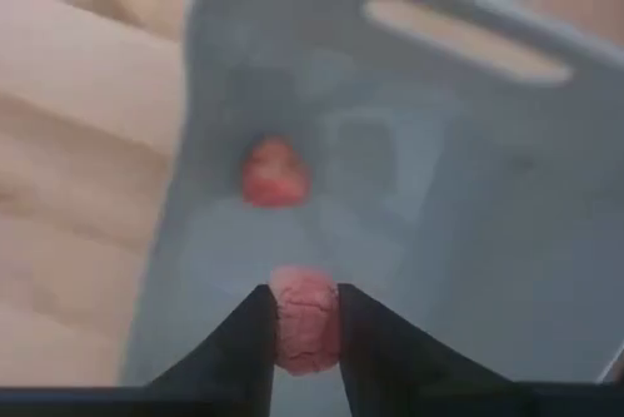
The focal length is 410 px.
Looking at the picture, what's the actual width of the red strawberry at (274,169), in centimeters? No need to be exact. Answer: Close to 3 cm.
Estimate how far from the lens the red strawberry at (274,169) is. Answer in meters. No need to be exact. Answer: The camera is 0.16 m from the red strawberry at (274,169).
